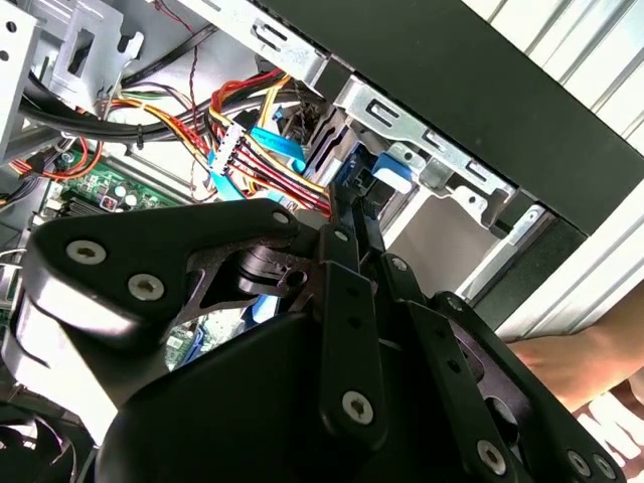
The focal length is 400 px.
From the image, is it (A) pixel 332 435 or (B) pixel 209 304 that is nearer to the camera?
(A) pixel 332 435

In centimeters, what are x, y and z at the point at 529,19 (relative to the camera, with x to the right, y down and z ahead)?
(15.2, -16.0, 28.7)

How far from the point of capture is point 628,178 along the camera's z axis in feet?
0.511

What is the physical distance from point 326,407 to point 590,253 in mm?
407

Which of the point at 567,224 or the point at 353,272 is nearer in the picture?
the point at 353,272

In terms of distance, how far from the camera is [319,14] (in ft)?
0.407

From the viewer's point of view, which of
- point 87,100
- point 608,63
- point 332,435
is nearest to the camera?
point 332,435

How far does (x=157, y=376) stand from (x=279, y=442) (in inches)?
0.95

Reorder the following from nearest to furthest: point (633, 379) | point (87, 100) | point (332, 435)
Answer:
point (332, 435) < point (87, 100) < point (633, 379)

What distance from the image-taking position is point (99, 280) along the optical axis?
0.065 meters

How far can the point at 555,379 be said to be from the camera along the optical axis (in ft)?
1.273

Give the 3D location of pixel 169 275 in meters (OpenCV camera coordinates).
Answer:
(-0.028, 0.007, 0.074)

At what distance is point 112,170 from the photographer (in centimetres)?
30.0

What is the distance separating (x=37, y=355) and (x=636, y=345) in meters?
0.510

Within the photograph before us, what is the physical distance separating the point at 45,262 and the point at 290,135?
23.6 cm

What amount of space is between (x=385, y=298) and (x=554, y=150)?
9.3 centimetres

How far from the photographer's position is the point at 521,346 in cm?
40.7

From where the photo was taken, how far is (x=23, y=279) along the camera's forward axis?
6.7cm

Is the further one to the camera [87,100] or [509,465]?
[87,100]

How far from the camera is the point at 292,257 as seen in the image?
0.109 m

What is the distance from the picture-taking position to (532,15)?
0.286 m

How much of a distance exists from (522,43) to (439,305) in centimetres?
26.8

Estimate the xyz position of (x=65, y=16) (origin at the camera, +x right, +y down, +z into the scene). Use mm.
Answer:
(-165, -145, 255)
